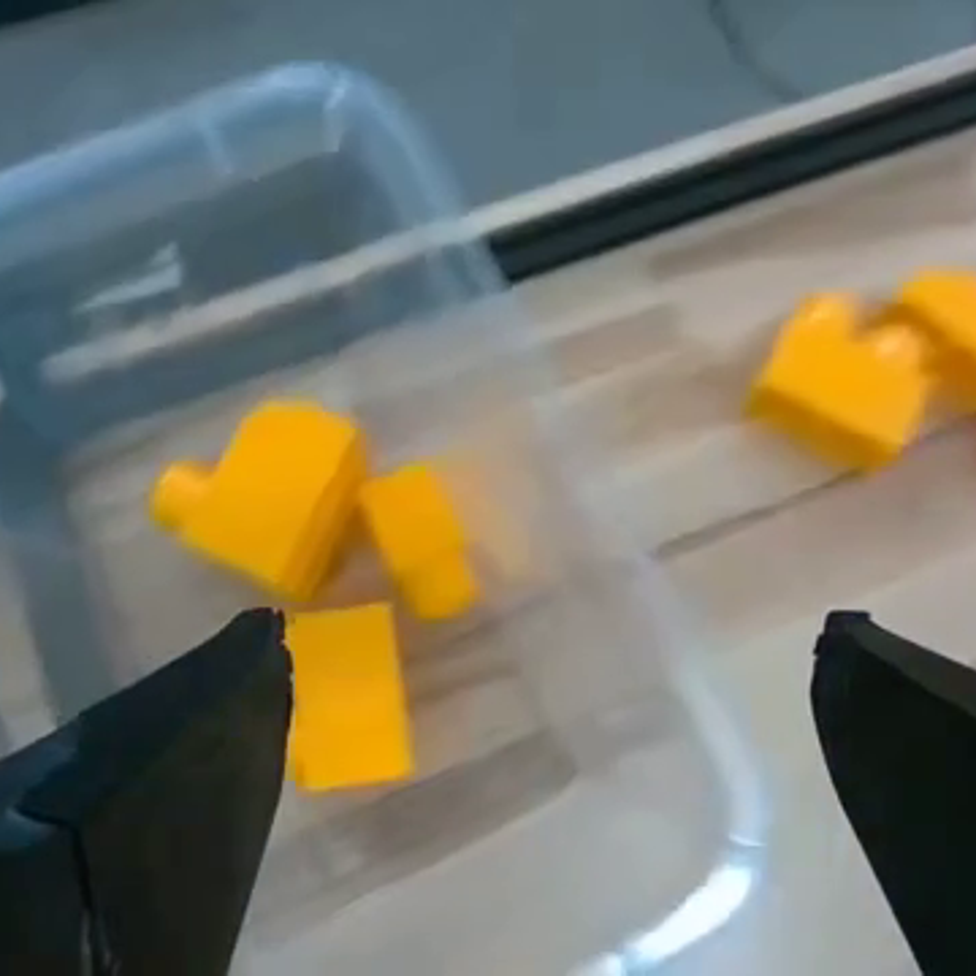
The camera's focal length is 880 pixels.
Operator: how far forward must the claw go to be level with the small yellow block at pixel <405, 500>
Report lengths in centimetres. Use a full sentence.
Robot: In the gripper's forward direction, the gap from the tips to the small yellow block at pixel <405, 500> measures 22.0 centimetres.
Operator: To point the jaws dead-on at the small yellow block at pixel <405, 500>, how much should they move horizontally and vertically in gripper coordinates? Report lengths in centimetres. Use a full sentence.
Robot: Aligning the claw with the small yellow block at pixel <405, 500> in gripper coordinates takes 3.8 centimetres left and 6.1 centimetres down.
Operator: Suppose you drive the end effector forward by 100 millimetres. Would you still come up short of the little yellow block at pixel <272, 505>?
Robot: yes
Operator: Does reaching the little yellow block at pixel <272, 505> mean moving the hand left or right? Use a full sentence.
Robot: Measured against the claw, the little yellow block at pixel <272, 505> lies left.
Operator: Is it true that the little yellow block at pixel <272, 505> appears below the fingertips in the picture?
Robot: No.
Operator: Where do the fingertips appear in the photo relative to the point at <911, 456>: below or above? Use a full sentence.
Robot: In the photo, the fingertips are below the point at <911, 456>.
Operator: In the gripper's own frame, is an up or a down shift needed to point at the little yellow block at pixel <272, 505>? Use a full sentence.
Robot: In the gripper's own frame, the vertical direction toward the little yellow block at pixel <272, 505> is down.
